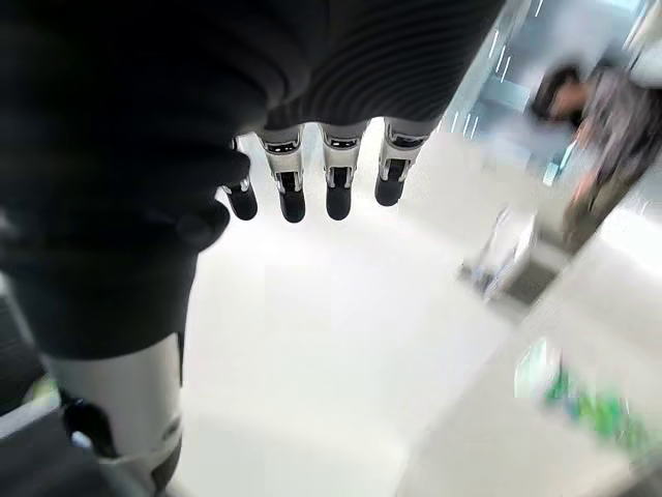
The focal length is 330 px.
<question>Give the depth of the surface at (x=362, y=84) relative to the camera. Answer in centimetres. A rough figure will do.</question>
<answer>Approximately 7 cm</answer>
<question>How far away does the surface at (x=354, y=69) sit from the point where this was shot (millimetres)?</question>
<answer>Approximately 67 mm</answer>
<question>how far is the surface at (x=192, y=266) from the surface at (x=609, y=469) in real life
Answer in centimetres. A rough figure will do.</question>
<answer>Approximately 38 cm</answer>
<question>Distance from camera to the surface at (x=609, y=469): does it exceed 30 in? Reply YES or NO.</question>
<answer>NO</answer>
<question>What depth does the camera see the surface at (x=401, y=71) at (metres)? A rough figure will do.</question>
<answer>Approximately 0.07 m</answer>
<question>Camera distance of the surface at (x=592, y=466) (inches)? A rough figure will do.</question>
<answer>Approximately 11 in</answer>
